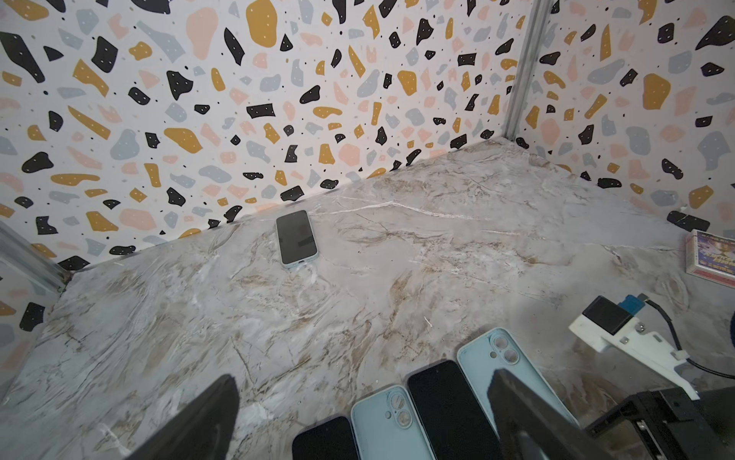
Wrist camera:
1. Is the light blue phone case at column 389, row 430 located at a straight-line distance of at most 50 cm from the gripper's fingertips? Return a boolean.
true
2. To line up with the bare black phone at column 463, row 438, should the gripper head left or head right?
right
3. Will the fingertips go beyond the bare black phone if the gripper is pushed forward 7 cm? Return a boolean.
false
